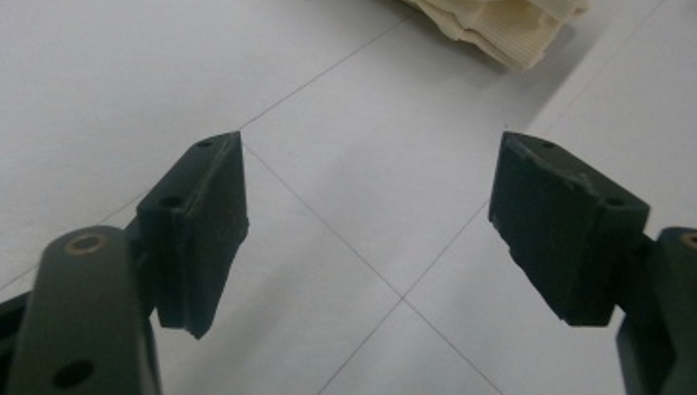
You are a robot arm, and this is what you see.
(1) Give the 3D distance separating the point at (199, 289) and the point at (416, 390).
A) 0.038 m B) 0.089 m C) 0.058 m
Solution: B
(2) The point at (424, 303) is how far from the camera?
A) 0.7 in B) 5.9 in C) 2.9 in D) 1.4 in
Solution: B
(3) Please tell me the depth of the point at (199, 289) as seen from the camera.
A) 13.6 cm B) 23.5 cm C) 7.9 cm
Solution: C
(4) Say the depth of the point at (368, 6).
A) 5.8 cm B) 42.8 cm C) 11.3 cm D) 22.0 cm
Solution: D
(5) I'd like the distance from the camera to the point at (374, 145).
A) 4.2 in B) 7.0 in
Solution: B
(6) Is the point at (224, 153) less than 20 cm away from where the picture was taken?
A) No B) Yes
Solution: B
